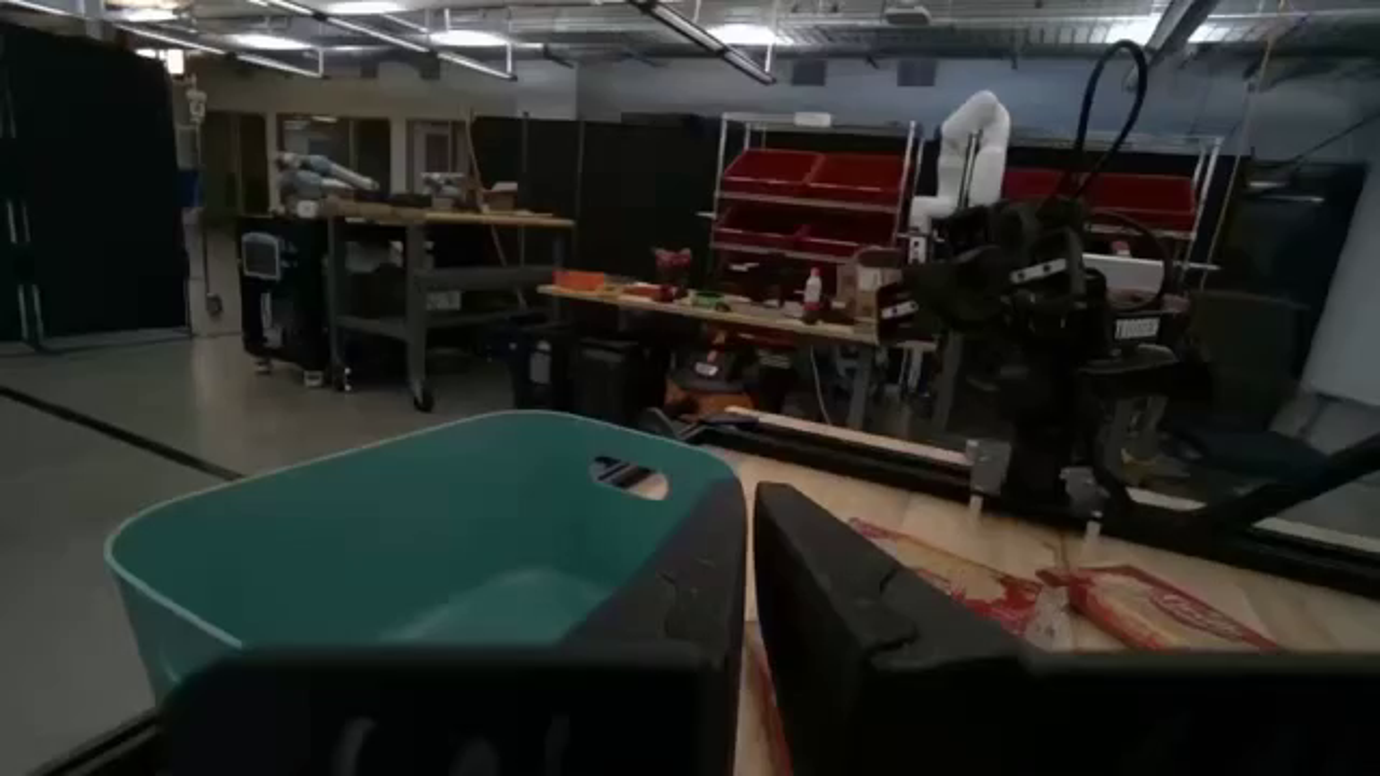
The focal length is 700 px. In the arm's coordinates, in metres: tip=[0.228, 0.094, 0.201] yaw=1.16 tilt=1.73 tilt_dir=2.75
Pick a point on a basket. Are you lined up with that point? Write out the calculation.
Basket: at (447, 537)
Where the gripper would land if it went straight down: below the image
Gap right in the image ≈ -0.150 m
Gap up in the image ≈ 0.307 m
Image right, in the arm's axes = (cos(yaw), sin(yaw)) = (cos(1.16), sin(1.16)) = (0.399, 0.917)
Image up, in the arm's axes = (-sin(yaw), cos(yaw)) = (-0.917, 0.399)
Move = gap right · image right + gap up · image up = -0.150 · (0.399, 0.917) + 0.307 · (-0.917, 0.399) = (-0.341, -0.015) m
Goal = tip + move = (0.228, 0.094) + (-0.341, -0.015) = (-0.113, 0.079) m
Length of the move = √((-0.341)² + (-0.015)²) = 0.341 m
Lined up (within 0.02 m)? 0.341 ≥ 0.02, so no
